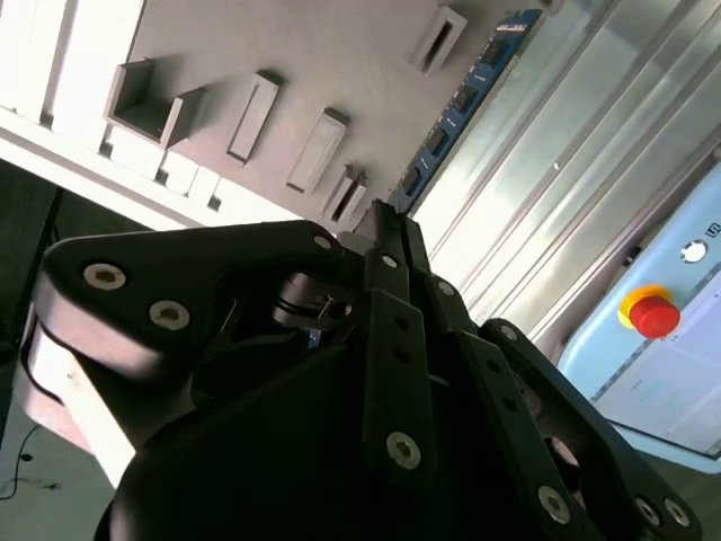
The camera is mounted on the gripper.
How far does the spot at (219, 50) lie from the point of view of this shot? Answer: The spot at (219, 50) appears at a camera distance of 26.7 cm.
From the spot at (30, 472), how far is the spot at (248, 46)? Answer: Taking depth into account, the spot at (30, 472) and the spot at (248, 46) are 185.1 cm apart.
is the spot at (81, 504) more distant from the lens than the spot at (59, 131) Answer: Yes
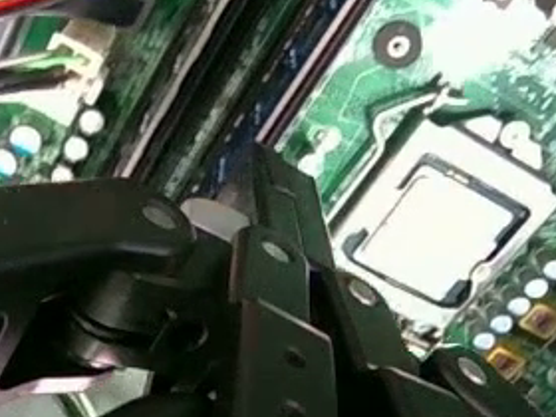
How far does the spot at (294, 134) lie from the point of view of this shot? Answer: The spot at (294, 134) appears at a camera distance of 20.7 cm.
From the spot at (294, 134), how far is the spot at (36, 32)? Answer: Taking depth into account, the spot at (294, 134) and the spot at (36, 32) are 7.0 cm apart.
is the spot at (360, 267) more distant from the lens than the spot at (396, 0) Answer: Yes
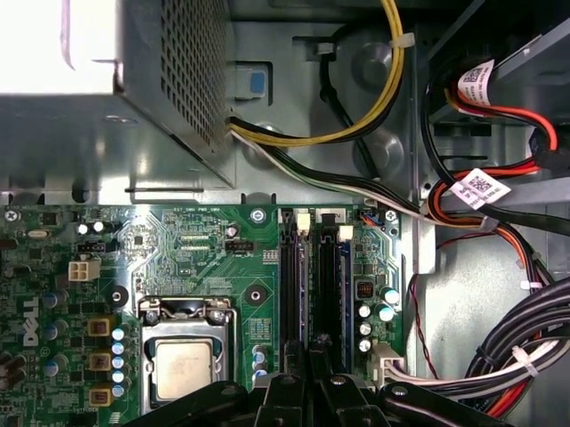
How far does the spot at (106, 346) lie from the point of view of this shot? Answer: The spot at (106, 346) appears at a camera distance of 18.7 cm.
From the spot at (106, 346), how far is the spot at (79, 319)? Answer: Taking depth into account, the spot at (106, 346) and the spot at (79, 319) are 2.1 cm apart.
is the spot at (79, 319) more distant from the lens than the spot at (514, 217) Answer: Yes
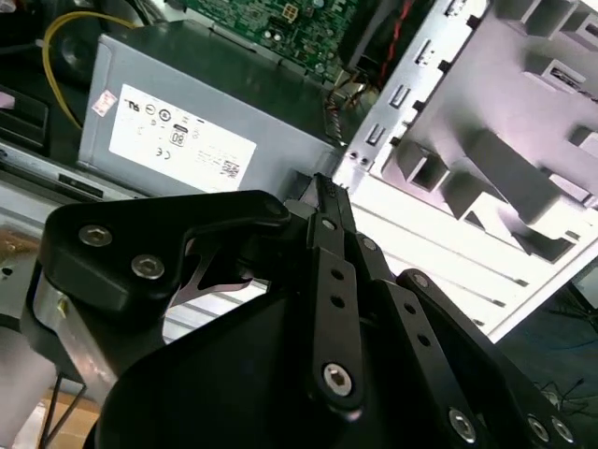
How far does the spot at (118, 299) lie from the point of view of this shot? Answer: The spot at (118, 299) appears at a camera distance of 7.1 cm.
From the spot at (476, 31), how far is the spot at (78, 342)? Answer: Taking depth into account, the spot at (476, 31) and the spot at (78, 342) are 35.7 cm apart.
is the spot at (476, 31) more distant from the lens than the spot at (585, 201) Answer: No
